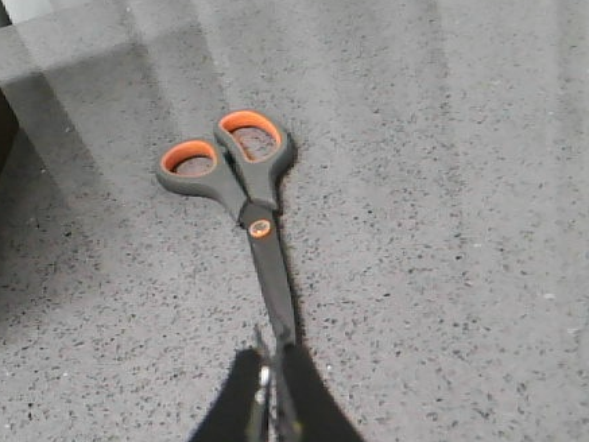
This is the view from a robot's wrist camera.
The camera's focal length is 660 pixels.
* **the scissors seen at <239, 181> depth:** 0.355 metres
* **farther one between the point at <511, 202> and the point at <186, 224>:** the point at <186, 224>
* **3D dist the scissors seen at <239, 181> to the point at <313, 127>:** 0.066 metres
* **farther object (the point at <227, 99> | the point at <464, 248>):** the point at <227, 99>
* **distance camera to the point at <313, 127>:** 0.393 metres
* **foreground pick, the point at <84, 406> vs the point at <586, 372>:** the point at <586, 372>
